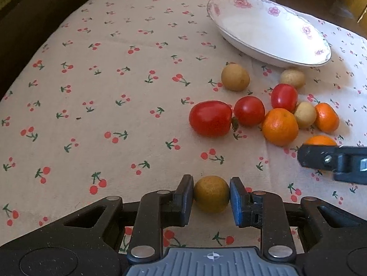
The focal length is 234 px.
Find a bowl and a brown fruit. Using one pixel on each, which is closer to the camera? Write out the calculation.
Bowl: at (268, 31), depth ≈ 33.5 cm
Brown fruit: at (211, 194), depth ≈ 14.2 cm
Comparison: 14.2 < 33.5
Closer: brown fruit
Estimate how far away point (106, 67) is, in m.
0.220
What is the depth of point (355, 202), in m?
0.198
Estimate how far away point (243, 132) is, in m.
0.216
